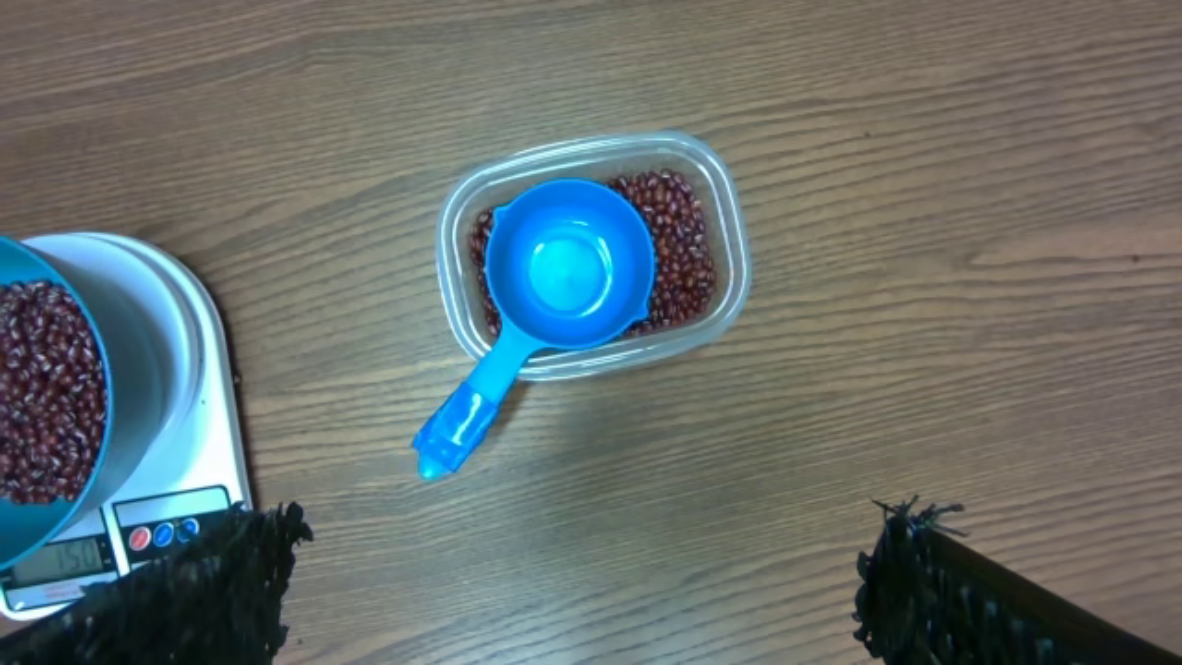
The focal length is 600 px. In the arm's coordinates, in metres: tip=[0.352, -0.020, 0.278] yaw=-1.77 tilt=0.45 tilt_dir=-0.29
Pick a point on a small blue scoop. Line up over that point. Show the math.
Small blue scoop: at (567, 257)
Going straight down, the gripper lands at: (566, 393)
Error right in the image ≈ 0.000 m
Error up in the image ≈ 0.080 m
Image right, in the arm's axes = (cos(yaw), sin(yaw)) = (cos(-1.77), sin(-1.77)) = (-0.198, -0.980)
Image up, in the arm's axes = (-sin(yaw), cos(yaw)) = (0.980, -0.198)
Move = error right · image right + error up · image up = 0.000 · (-0.198, -0.980) + 0.080 · (0.980, -0.198) = (0.078, -0.016) m
Target = tip + move = (0.352, -0.020) + (0.078, -0.016) = (0.430, -0.036) m
Distance to move = √(0.078² + (-0.016)²) = 0.080 m
Lined up already (within 0.02 m)? 0.080 ≥ 0.02, so no
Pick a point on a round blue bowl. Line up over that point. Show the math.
Round blue bowl: at (30, 523)
Going straight down, the gripper lands at: (566, 393)
Error right in the image ≈ -0.288 m
Error up in the image ≈ -0.068 m
Image right, in the arm's axes = (cos(yaw), sin(yaw)) = (cos(-1.77), sin(-1.77)) = (-0.198, -0.980)
Image up, in the arm's axes = (-sin(yaw), cos(yaw)) = (0.980, -0.198)
Move = error right · image right + error up · image up = -0.288 · (-0.198, -0.980) + (-0.068) · (0.980, -0.198) = (-0.010, 0.296) m
Target = tip + move = (0.352, -0.020) + (-0.010, 0.296) = (0.342, 0.276) m
Distance to move = √((-0.010)² + 0.296²) = 0.296 m
Lined up already (within 0.02 m)? 0.296 ≥ 0.02, so no
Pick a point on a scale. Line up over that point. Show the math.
Scale: at (181, 488)
Going straight down, the gripper lands at: (566, 393)
Error right in the image ≈ -0.228 m
Error up in the image ≈ -0.057 m
Image right, in the arm's axes = (cos(yaw), sin(yaw)) = (cos(-1.77), sin(-1.77)) = (-0.198, -0.980)
Image up, in the arm's axes = (-sin(yaw), cos(yaw)) = (0.980, -0.198)
Move = error right · image right + error up · image up = -0.228 · (-0.198, -0.980) + (-0.057) · (0.980, -0.198) = (-0.011, 0.235) m
Target = tip + move = (0.352, -0.020) + (-0.011, 0.235) = (0.341, 0.215) m
Distance to move = √((-0.011)² + 0.235²) = 0.235 m
Lined up already (within 0.02 m)? 0.235 ≥ 0.02, so no
